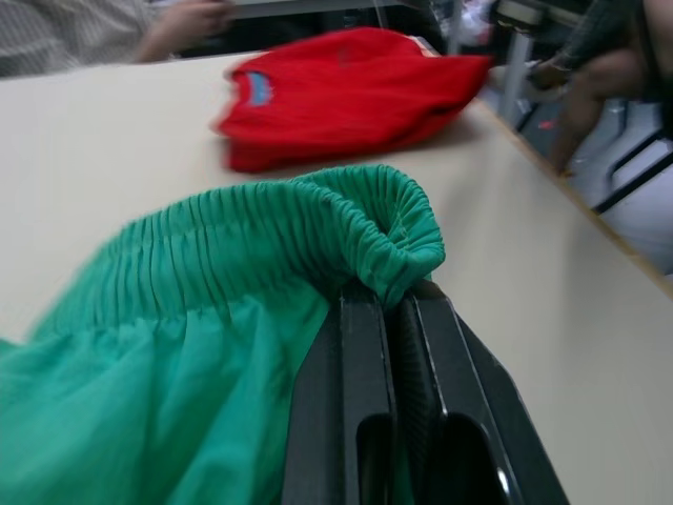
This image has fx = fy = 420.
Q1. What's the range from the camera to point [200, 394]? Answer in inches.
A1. 3.4 inches.

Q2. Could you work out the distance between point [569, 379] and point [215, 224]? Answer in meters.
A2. 0.152 meters.

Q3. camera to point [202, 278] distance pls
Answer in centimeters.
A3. 10.5 centimeters.

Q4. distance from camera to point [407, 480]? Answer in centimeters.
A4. 6.5 centimeters.

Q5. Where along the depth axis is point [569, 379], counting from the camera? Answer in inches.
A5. 6.6 inches.

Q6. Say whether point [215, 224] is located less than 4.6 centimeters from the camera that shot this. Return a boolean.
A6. False

